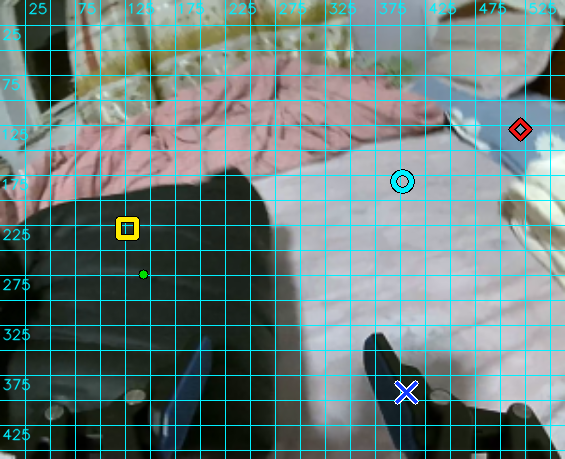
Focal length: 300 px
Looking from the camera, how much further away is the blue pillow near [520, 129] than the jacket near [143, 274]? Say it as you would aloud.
two hundred thirty-seven millimetres

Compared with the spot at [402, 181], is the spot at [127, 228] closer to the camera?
yep

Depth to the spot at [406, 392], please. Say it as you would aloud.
sixty-nine millimetres

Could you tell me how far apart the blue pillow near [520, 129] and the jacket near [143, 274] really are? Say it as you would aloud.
six hundred millimetres

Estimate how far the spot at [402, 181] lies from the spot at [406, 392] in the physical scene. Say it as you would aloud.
four hundred four millimetres

